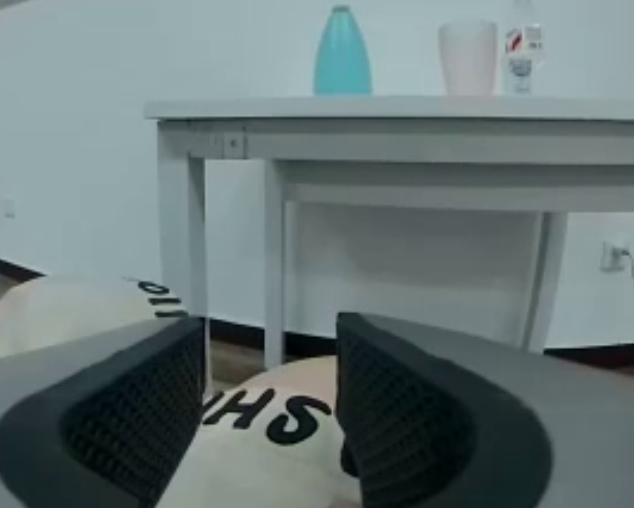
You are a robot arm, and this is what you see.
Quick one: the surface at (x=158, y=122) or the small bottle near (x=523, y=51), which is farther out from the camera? The small bottle near (x=523, y=51)
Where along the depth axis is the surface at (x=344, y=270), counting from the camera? 112.0 cm
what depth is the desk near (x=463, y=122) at 38.6 cm
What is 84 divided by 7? It is 12.
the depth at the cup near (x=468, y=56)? 38.6 cm
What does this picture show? It shows a gripper's view of a white table holding two bottles and a pale cup, with cream-coloured rounded items bearing black letters in front.
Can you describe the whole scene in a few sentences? A white table stands against a plain white wall, with a turquoise bottle, a pale pink cup and a clear bottle with a label on top. In the foreground are two dark, textured gripper fingers. Below and behind them are cream-coloured rounded surfaces with black lettering.
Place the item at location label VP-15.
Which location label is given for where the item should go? The item should go at VP-15.
